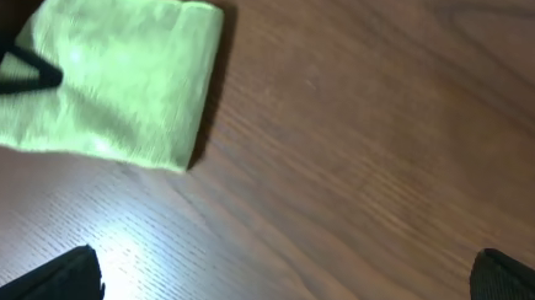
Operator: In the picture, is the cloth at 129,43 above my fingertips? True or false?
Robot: True
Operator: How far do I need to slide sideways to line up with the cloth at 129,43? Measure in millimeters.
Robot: Left 121 mm
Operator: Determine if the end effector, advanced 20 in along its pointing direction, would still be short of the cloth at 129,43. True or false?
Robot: False
